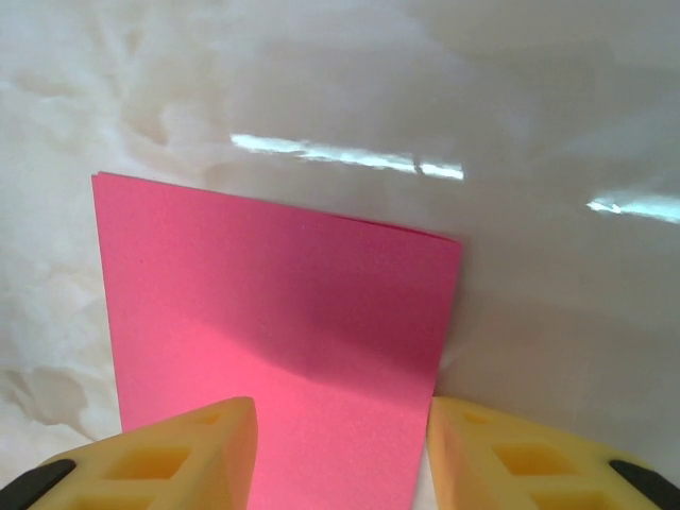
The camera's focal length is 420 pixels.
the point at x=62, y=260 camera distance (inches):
4.8
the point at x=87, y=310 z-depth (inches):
4.9
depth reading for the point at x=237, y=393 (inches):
4.5
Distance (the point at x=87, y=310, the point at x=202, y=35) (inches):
3.4
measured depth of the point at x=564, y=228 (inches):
3.0
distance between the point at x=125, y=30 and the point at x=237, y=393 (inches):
3.7
